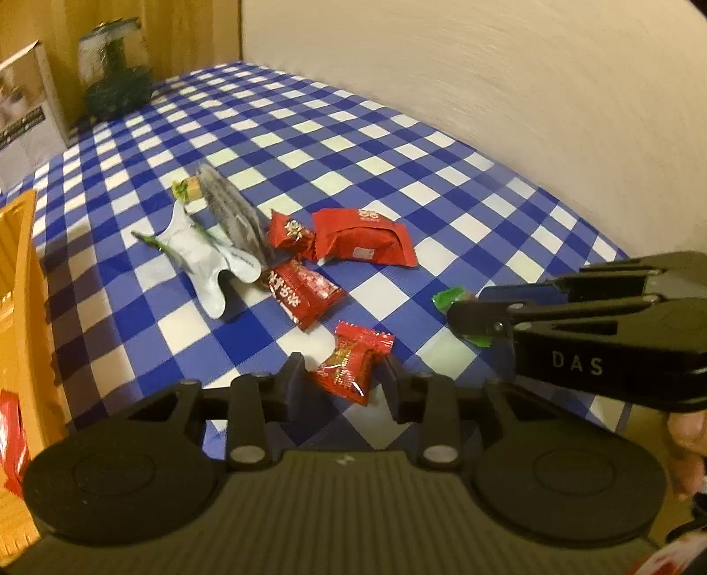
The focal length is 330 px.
more distant of the small yellow-green sweet at <190, 190> / pixel <174, 424> - The small yellow-green sweet at <190, 190>.
the red wrapped candy at <353, 360> compared to the silver-white pouch at <199, 256>, nearer - The red wrapped candy.
lens-to-pixel <236, 207> distance - 0.19 m.
straight-line distance the red wrapped candy at <353, 360> to the small red packet at <289, 230> - 0.10 m.
measured depth of the long red bar at <300, 292> - 0.19 m.
estimated depth of the grey sachet at <234, 212> - 0.19 m.
Distance (the larger red packet at <366, 236>, the small yellow-green sweet at <190, 190>) - 0.16 m.
farther object (the larger red packet at <366, 236> | pixel <234, 447>) - The larger red packet at <366, 236>.
